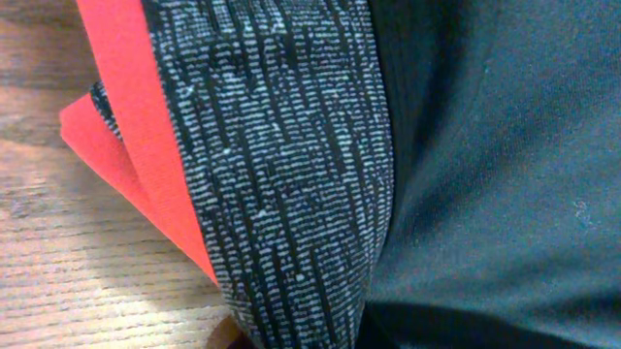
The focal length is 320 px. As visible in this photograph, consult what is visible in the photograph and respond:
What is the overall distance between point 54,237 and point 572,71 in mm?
147

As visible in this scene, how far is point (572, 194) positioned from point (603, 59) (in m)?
0.042

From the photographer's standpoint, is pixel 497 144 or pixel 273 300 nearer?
pixel 273 300

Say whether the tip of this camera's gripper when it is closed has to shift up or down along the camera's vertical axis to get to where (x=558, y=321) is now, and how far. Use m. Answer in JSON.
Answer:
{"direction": "down", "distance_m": 0.025}

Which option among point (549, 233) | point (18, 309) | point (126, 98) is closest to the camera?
point (126, 98)

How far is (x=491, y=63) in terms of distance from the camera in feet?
0.271

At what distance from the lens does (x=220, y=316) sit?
10.0 centimetres

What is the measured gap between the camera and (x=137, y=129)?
0.061 meters

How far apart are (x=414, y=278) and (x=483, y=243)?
0.98 inches

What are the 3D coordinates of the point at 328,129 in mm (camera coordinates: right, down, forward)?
(3, -9, 65)

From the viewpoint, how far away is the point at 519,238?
10.4 cm

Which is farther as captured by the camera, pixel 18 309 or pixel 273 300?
pixel 18 309

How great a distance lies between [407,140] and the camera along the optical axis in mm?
80

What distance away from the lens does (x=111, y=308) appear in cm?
9.1

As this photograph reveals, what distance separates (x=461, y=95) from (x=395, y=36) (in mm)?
26

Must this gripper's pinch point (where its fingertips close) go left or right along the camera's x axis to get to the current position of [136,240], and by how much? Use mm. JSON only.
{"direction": "left", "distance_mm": 47}

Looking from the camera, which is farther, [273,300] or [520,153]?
[520,153]

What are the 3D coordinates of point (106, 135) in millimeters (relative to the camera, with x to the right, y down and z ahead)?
(-43, -8, 65)

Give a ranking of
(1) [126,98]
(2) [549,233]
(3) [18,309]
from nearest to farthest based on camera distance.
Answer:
(1) [126,98] < (3) [18,309] < (2) [549,233]

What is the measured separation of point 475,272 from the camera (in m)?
0.106

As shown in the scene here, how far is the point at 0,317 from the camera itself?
0.085 meters

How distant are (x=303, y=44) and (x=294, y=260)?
0.143ft

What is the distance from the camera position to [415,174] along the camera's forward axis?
3.47 inches

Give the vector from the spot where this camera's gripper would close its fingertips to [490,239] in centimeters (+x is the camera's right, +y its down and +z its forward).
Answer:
(5.8, -1.3, 0.6)

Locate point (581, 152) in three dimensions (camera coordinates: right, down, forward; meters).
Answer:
(0.084, -0.007, 0.098)

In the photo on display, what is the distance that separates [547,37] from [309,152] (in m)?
0.073

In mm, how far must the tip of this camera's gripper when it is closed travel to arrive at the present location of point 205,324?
36
